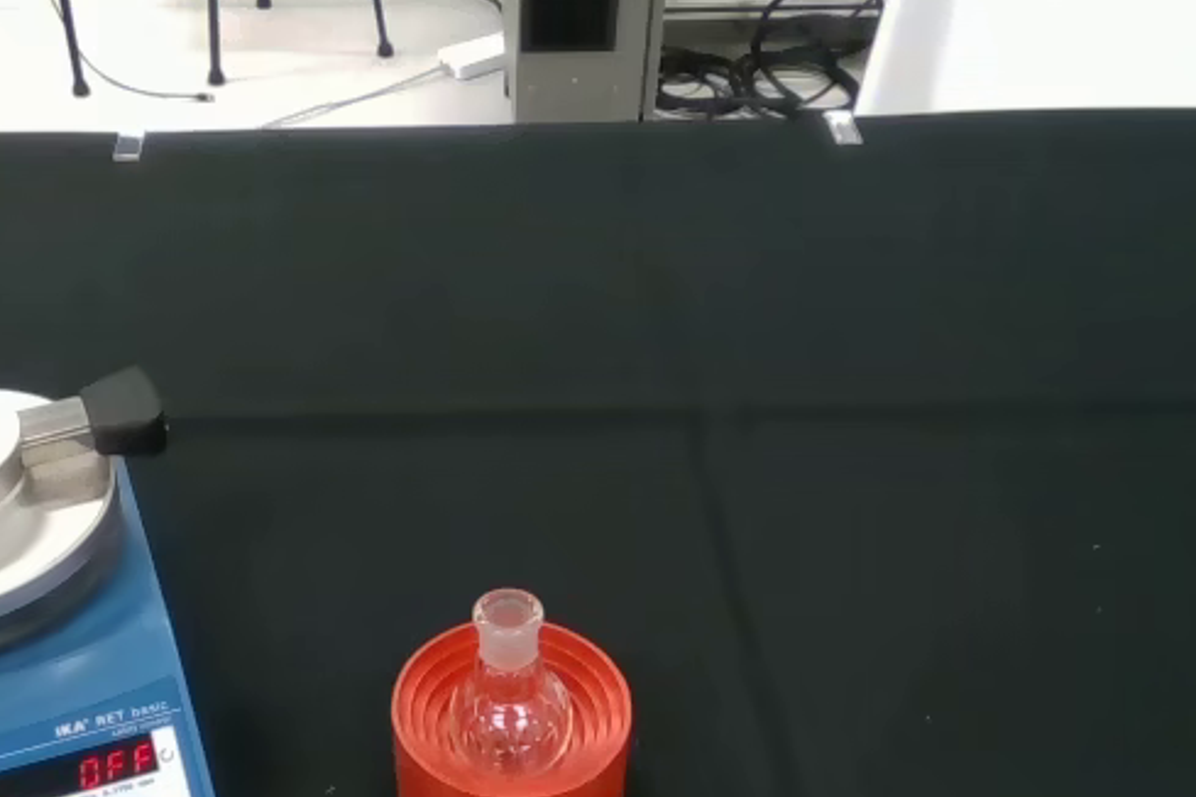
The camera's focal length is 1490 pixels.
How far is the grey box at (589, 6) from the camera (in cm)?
223.5
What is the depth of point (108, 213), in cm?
96.2
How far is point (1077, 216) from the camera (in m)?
0.965
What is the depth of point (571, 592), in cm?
70.1
